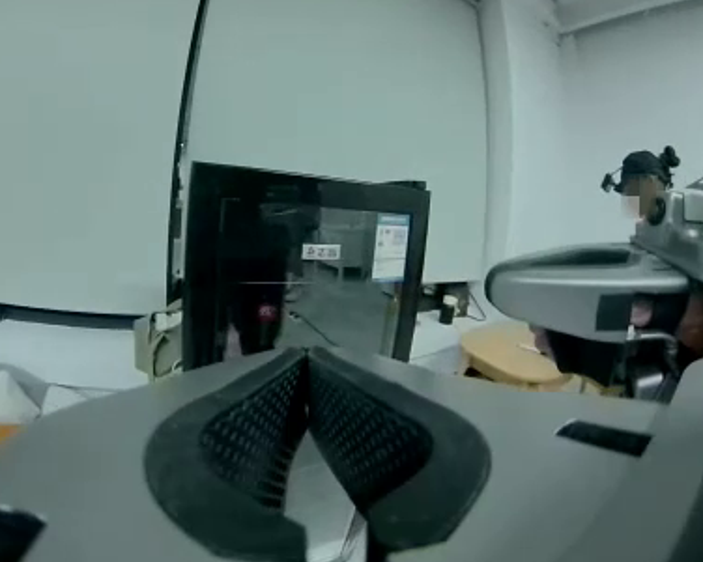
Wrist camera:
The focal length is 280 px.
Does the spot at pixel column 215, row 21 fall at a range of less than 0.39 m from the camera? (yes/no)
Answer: No
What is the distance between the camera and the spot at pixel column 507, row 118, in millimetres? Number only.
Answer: 1492
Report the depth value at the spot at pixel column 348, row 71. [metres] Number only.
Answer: 1.098
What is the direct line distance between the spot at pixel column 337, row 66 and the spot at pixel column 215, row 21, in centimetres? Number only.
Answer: 59.3
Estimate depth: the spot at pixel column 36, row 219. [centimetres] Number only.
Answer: 64.3
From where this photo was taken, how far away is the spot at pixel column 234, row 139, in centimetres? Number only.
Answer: 96.2
